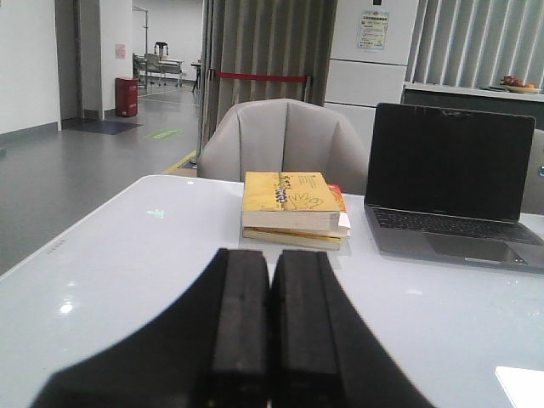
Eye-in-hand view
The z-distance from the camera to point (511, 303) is 540 mm.
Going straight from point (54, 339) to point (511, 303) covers 530 mm.
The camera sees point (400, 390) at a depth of 68 mm.
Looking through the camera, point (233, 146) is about 1148 mm away.
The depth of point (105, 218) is 688 mm.
